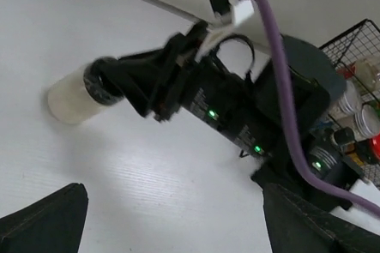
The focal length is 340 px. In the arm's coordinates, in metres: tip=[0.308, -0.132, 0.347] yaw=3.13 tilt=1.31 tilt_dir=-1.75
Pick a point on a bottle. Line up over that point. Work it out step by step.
Bottle: at (71, 100)
Going straight down, the gripper lands at: (41, 249)
Error right in the picture ≈ 0.003 m
Error up in the picture ≈ 0.188 m
Picture right, in the arm's axes = (cos(yaw), sin(yaw)) = (cos(3.13), sin(3.13)) = (-1.000, 0.012)
Picture up, in the arm's axes = (-sin(yaw), cos(yaw)) = (-0.012, -1.000)
Move = error right * picture right + error up * picture up = 0.003 * (-1.000, 0.012) + 0.188 * (-0.012, -1.000) = (-0.005, -0.188) m
Goal = tip + move = (0.308, -0.132) + (-0.005, -0.188) = (0.303, -0.320) m
Length of the move = sqrt((-0.005)^2 + (-0.188)^2) = 0.188 m
Lined up already (within 0.02 m)? 0.188 >= 0.02, so no
